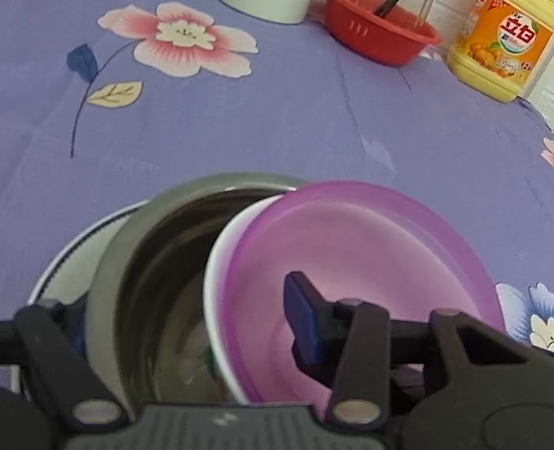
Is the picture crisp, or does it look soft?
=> It looks somewhat soft, with fine details a little blurred.
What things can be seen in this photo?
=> A black gripper, a pinkish-purple bowl or plate, a white rim beside it, a metal bowl, a white dish with a dark line near its rim, a red basket, a yellow bottle, part of a whitish container and a flowered cloth are in view.
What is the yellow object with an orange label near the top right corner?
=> It is a plastic bottle that looks like dish soap or detergent.
Which one's nearer, the purple flowered cloth at (275, 112) or the yellow detergent bottle at (507, 30)?
=> The purple flowered cloth.
Camera distance of the red basket at (377, 24)? Give it in cm.
=> About 49.6 centimeters.
